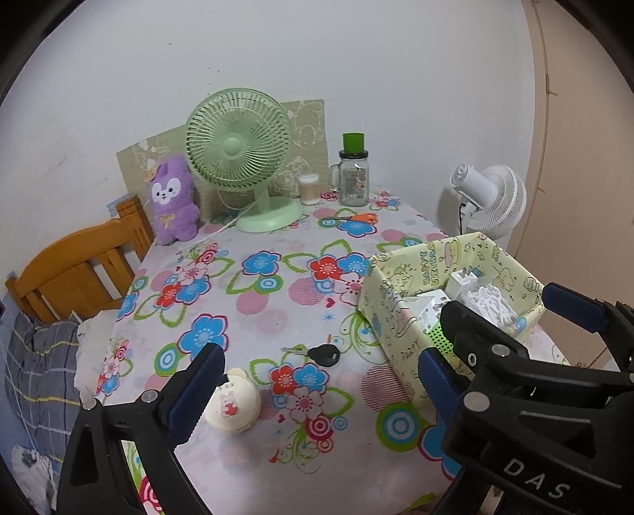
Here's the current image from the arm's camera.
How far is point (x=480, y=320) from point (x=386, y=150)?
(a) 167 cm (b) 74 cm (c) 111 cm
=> b
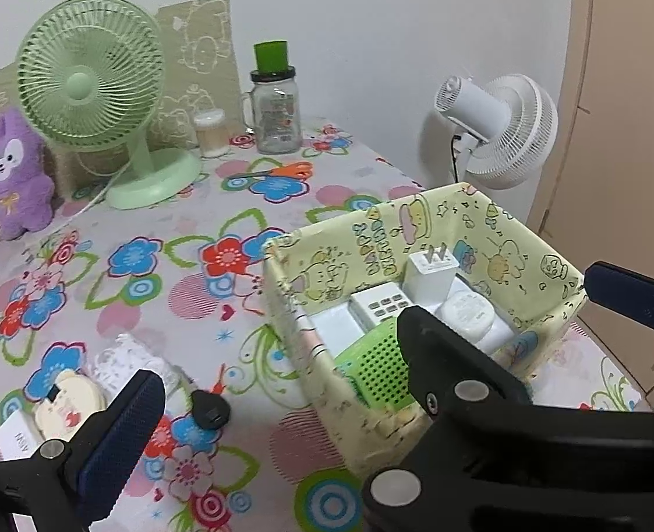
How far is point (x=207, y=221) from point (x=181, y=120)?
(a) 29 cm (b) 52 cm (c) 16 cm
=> a
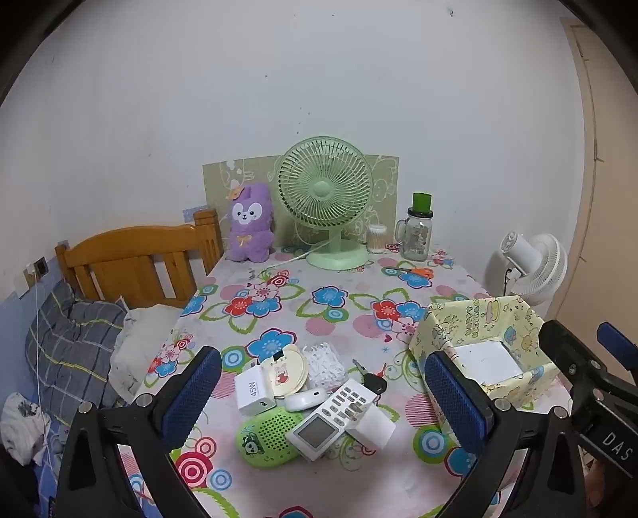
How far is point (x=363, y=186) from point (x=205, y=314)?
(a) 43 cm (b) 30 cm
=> a
